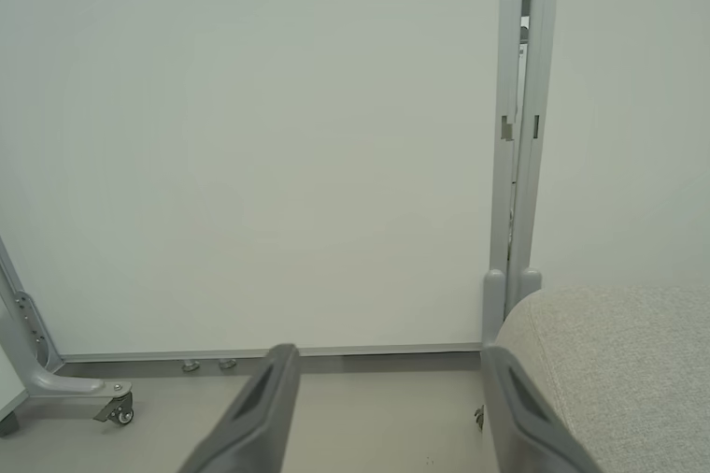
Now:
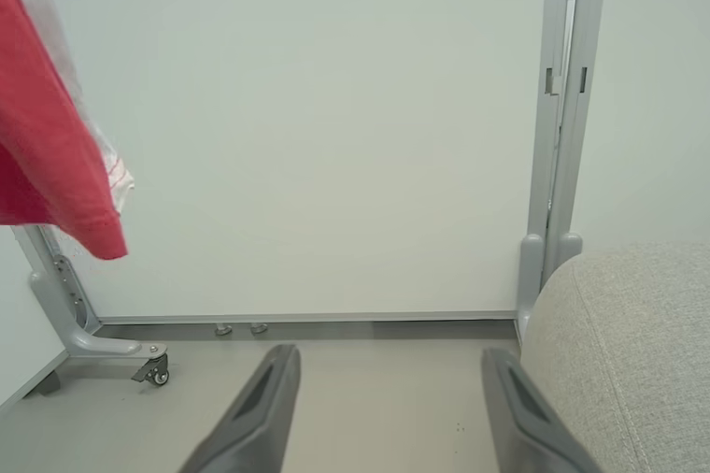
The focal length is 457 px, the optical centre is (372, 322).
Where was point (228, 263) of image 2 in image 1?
[196, 299]
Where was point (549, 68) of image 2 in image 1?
[504, 116]
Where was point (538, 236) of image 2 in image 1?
[500, 271]
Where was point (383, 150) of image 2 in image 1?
[349, 189]
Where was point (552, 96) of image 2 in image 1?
[508, 141]
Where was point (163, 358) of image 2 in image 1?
[127, 396]
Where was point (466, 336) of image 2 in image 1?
[435, 368]
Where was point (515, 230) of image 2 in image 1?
[477, 264]
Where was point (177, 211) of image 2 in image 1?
[144, 248]
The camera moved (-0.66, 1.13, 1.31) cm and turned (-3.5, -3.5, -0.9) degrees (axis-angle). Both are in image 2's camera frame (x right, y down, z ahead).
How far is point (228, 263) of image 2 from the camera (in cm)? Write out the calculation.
Same point in image 1: (196, 299)
Lens distortion: small
Corrected for the turn = (196, 299) rotated by (3.5, 3.5, 0.9) degrees = (227, 269)
Shift in y = 269 − 263 = 6 px, too small to triangulate
Estimated depth ≈ 92.8 cm
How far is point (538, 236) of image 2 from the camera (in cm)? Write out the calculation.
Same point in image 1: (500, 271)
Lens distortion: small
Corrected for the turn = (500, 271) rotated by (3.5, 3.5, 0.9) degrees = (533, 244)
Shift in y = 244 − 236 = 8 px, too small to triangulate
Estimated depth ≈ 81.3 cm
